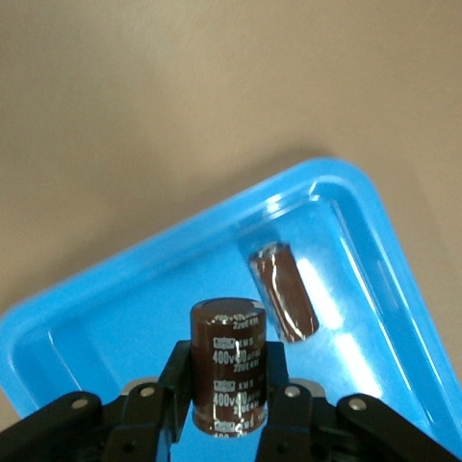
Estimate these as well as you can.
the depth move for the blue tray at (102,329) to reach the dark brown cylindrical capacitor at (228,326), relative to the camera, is closer
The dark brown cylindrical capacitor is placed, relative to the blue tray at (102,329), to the right in this shot.
